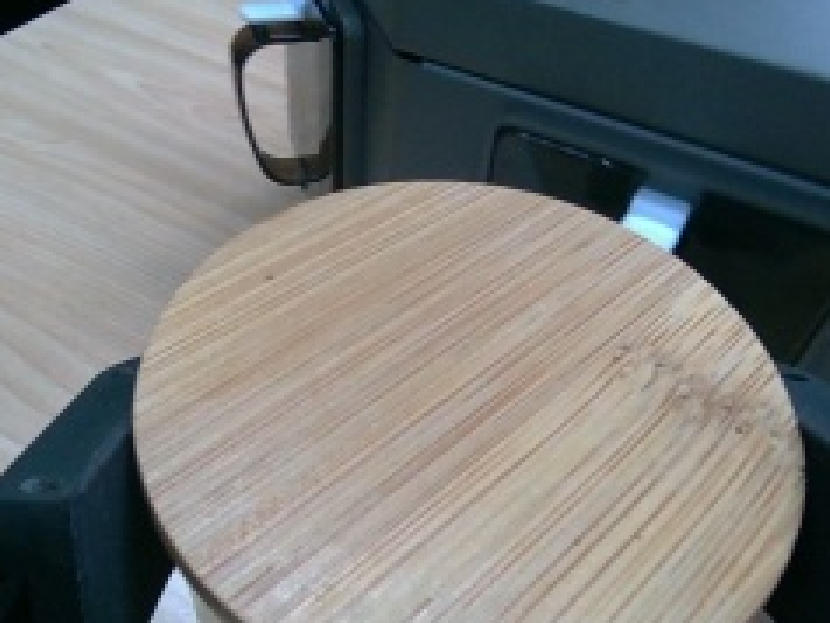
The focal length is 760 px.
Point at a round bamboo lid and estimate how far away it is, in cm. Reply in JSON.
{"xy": [467, 442], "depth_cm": 6.2}
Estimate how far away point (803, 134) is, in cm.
14.7
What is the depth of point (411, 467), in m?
0.060
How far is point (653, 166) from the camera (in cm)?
16.4
